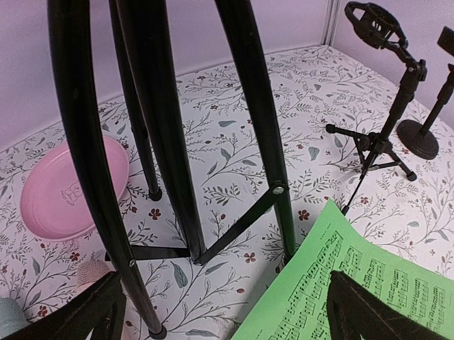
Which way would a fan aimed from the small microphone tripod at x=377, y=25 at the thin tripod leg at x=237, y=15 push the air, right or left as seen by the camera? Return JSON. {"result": "left"}
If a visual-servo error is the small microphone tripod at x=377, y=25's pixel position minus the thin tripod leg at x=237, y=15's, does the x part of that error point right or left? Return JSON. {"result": "right"}
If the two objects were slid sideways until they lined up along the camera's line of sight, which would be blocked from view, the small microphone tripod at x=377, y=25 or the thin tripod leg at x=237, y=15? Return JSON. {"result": "the small microphone tripod"}
